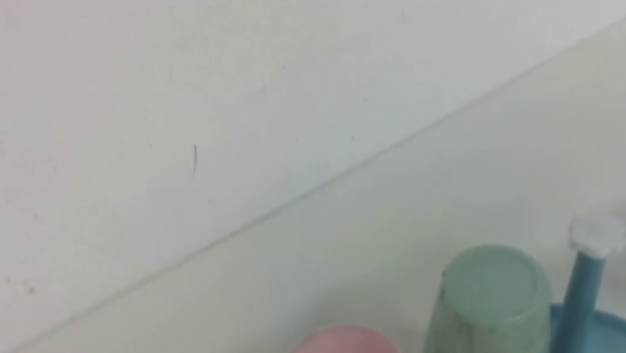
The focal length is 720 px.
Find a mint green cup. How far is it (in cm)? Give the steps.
Location: (488, 341)
Edge pixels: (428, 329), (549, 336)
Apparent span = sqrt((549 - 428)**2 + (336 - 329)**2) = 121 px
True span ~ 6.7 cm
Distance = focal length * true span / apparent span = 720 * 6.7 / 121 = 39.9 cm
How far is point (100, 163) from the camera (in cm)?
50.4
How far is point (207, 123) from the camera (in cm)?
53.8
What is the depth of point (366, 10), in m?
0.562
